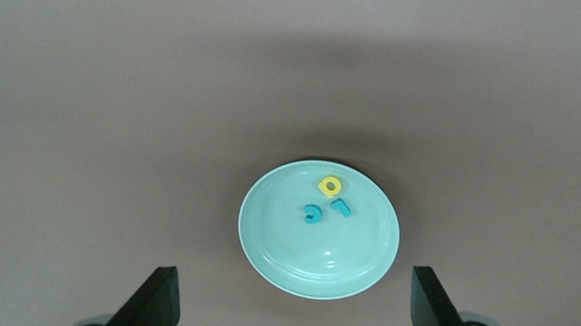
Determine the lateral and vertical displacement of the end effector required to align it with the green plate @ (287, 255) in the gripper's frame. Left by 0.034 m; down by 0.139 m
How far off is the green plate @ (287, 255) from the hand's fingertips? Around 0.373 m
